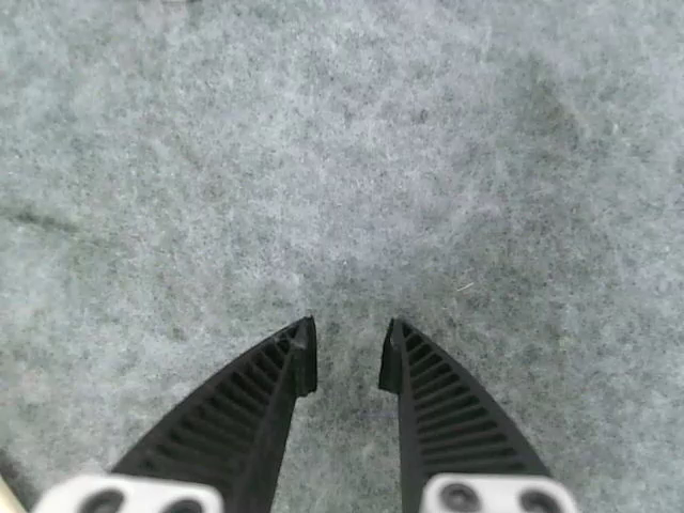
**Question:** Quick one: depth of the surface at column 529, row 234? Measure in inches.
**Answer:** 5.9 inches

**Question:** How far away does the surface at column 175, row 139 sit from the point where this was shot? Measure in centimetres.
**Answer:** 14.4 centimetres

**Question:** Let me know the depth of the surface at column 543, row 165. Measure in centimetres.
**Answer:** 15.3 centimetres

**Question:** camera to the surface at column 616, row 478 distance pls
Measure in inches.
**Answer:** 5.6 inches

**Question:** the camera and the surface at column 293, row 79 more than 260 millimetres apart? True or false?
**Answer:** false

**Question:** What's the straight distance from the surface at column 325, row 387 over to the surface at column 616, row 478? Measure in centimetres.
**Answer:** 9.0 centimetres

